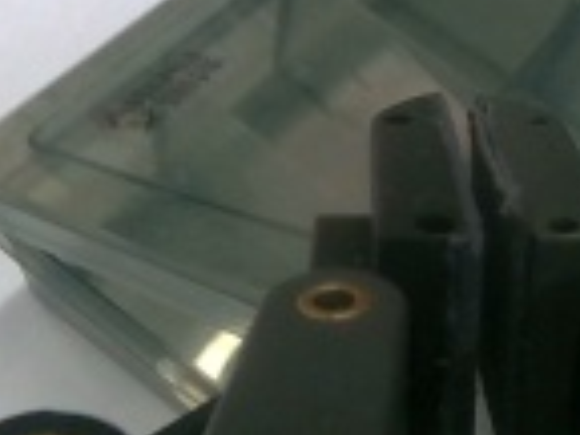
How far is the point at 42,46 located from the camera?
25.7 centimetres

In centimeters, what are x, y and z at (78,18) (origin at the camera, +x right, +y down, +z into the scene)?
(-6.0, -5.7, 26.4)

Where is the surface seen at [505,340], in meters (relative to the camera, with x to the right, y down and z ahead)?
(0.022, 0.013, 0.089)

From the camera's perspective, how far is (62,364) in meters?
0.21

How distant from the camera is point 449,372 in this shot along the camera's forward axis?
0.09 meters

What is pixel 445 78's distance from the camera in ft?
0.86

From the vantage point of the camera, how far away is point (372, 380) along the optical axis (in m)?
0.07

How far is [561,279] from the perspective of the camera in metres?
0.08

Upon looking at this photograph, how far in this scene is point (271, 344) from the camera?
76mm

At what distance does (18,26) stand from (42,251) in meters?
0.09

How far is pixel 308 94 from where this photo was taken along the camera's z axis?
10.01 inches

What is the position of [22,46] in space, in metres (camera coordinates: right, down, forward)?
(-0.074, -0.047, 0.256)

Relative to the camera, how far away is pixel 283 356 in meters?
0.07
